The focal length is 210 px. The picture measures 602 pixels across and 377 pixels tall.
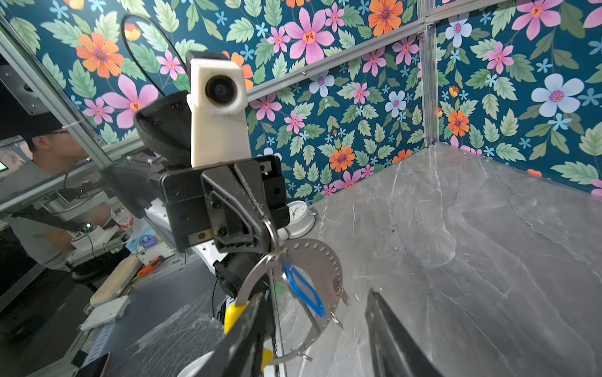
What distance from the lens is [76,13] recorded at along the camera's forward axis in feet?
1.534

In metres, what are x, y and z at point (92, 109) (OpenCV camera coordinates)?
(-0.563, -0.171, 0.533)

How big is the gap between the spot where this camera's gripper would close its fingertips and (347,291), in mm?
408

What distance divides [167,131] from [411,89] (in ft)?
2.647

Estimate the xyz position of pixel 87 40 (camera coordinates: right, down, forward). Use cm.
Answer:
(-52.7, -30.4, 48.7)

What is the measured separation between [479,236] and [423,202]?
0.496ft

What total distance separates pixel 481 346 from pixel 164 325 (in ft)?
2.210

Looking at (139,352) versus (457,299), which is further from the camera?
(139,352)

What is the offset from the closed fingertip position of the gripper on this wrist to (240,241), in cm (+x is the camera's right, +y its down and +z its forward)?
(-5.1, -1.2, 5.1)

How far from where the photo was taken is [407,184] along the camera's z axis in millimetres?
676

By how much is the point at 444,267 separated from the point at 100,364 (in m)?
0.797

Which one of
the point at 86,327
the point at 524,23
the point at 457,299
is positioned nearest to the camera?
the point at 457,299

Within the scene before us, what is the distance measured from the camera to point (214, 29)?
1.803ft

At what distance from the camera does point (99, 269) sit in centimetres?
107.7

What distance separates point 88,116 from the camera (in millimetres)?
536

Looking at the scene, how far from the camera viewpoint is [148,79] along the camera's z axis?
0.544m

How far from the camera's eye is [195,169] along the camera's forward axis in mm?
164

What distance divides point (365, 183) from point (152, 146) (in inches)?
25.00

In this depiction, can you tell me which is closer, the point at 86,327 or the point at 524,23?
the point at 524,23

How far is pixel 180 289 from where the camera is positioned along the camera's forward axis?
24.10 inches

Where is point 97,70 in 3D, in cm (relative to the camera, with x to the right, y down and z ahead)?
(-52.9, -25.1, 51.0)

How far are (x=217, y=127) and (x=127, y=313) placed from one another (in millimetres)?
742

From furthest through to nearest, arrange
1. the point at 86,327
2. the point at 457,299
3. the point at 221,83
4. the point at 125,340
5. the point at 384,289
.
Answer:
the point at 86,327
the point at 125,340
the point at 384,289
the point at 457,299
the point at 221,83

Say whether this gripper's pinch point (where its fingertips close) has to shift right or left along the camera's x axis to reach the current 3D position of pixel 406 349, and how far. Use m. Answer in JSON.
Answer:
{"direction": "right", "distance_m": 0.027}

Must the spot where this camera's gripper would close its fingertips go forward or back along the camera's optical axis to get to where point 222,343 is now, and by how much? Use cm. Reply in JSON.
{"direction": "back", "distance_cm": 2.8}

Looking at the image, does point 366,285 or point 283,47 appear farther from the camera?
point 283,47

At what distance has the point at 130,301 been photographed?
0.639 m
